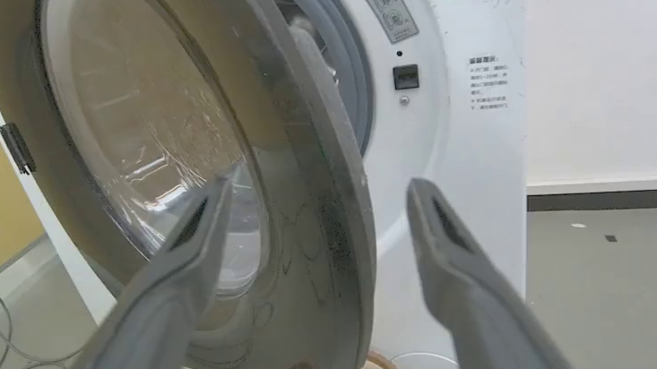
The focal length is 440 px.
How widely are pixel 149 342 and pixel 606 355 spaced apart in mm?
754

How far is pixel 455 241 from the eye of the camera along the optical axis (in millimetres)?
94

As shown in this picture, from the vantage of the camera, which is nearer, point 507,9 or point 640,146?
point 507,9

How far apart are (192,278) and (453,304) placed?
0.164ft

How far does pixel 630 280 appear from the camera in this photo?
29.79 inches

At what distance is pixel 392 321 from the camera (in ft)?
1.72

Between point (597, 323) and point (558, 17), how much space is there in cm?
51.7

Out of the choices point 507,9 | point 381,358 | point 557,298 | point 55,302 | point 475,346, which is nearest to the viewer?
point 475,346

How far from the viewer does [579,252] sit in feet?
2.76

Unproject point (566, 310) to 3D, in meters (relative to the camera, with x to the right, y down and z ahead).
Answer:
(0.389, 0.206, 0.732)

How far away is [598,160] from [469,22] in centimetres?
67.5

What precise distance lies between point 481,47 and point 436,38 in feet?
0.13

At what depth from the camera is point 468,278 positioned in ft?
0.27

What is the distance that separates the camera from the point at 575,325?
701mm

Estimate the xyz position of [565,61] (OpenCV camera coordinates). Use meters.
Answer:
(0.432, -0.224, 0.800)

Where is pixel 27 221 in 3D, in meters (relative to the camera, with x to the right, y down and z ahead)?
(-0.793, 0.099, 1.120)

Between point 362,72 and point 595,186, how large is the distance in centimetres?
71.3

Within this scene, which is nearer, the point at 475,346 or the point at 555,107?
the point at 475,346

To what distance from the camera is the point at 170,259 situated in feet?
0.28

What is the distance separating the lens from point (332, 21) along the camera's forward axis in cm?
38.4

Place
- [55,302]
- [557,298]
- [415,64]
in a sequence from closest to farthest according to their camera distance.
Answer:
1. [415,64]
2. [557,298]
3. [55,302]

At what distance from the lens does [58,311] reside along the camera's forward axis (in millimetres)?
996

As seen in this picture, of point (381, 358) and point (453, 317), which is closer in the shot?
point (453, 317)
